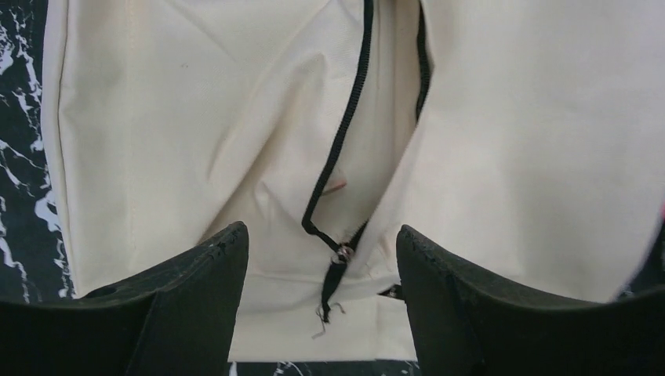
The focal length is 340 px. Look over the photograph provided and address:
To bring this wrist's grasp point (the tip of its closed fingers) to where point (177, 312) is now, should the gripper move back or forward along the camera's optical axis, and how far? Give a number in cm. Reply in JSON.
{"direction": "back", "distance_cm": 7.0}

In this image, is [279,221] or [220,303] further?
[279,221]

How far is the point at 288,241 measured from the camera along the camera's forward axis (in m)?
0.210

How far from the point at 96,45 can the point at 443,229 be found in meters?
0.248

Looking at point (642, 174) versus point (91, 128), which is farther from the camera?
point (91, 128)

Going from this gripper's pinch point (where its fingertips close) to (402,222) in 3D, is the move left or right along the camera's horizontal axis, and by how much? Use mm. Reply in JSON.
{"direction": "right", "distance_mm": 52}

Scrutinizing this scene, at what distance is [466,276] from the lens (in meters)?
0.087

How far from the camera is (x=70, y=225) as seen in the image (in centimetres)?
20.9

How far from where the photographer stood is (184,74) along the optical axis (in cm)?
19.3

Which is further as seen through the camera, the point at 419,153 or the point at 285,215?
the point at 419,153

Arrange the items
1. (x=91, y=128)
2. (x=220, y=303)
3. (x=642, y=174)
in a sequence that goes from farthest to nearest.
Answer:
(x=91, y=128)
(x=642, y=174)
(x=220, y=303)

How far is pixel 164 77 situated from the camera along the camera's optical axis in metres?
0.198

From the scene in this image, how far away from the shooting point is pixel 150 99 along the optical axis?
20.3 centimetres

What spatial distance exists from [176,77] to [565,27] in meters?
0.230

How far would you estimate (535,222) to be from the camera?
0.206m

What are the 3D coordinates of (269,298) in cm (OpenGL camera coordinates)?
(-4.0, -7.5, -23.7)

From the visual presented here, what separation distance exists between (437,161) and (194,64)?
160 mm

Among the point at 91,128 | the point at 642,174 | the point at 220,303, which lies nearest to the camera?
the point at 220,303

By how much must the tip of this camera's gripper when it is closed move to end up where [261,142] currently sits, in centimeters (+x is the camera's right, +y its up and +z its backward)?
(-3.4, 4.5, -4.1)

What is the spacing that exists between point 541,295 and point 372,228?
0.111 metres

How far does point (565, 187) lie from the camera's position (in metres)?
0.196

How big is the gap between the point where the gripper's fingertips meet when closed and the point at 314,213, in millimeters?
54

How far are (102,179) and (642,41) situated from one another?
1.062 feet

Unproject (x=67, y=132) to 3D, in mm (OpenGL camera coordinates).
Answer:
(-162, 37, -209)

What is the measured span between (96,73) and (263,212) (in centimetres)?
13.7

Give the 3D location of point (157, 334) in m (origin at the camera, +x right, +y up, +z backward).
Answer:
(-0.035, -0.030, -0.070)

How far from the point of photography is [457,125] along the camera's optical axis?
8.74 inches
